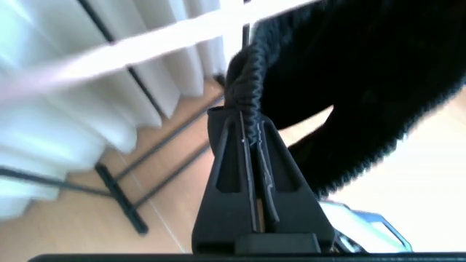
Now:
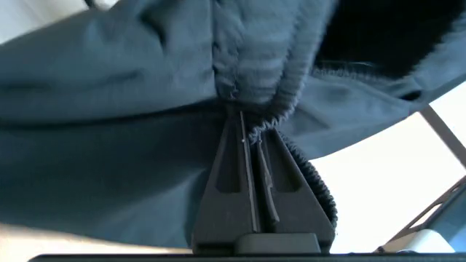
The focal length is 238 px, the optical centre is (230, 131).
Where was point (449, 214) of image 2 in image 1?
out of view
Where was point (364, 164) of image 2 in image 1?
[417, 161]
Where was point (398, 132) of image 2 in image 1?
[453, 119]
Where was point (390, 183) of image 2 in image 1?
[457, 180]
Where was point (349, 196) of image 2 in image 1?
[406, 200]
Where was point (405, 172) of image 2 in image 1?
out of view
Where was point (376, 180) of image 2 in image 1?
[438, 178]
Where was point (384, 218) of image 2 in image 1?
[459, 224]
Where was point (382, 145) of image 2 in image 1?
[435, 136]
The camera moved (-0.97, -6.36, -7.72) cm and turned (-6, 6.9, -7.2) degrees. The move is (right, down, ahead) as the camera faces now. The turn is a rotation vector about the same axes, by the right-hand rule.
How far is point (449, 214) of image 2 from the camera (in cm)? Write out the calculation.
Match in image 1: out of view, so can't triangulate
Depth: about 38.0 cm
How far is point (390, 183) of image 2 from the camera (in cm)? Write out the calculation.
Match in image 1: (457, 180)
Lens distortion: small
Without the rotation = (457, 180) rotated by (6, -6.9, 7.2) degrees = (399, 174)
Shift in x = 399 - 390 = 9 px, too small to triangulate
Depth: about 127.2 cm
